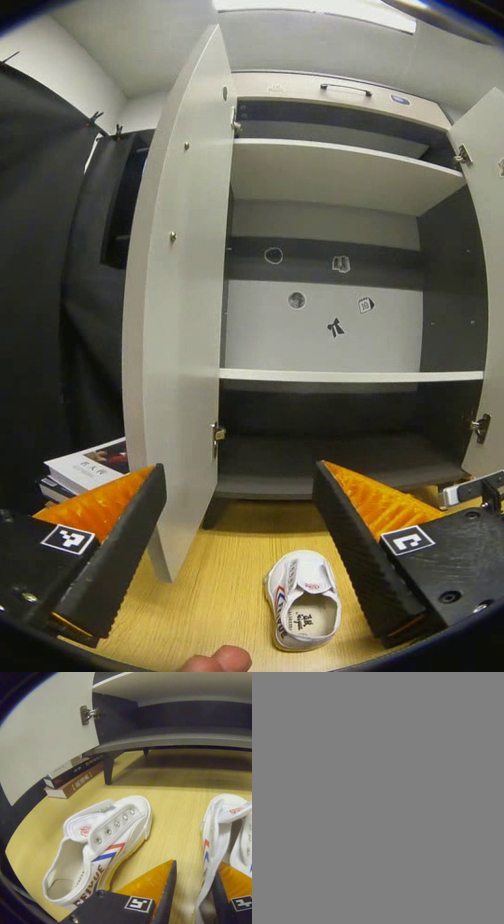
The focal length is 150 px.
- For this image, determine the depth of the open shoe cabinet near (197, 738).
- 19.1 centimetres
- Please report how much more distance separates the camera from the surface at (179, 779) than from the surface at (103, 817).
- 12.8 centimetres
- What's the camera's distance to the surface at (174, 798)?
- 27.0 centimetres
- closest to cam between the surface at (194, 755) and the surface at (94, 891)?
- The surface at (94, 891)
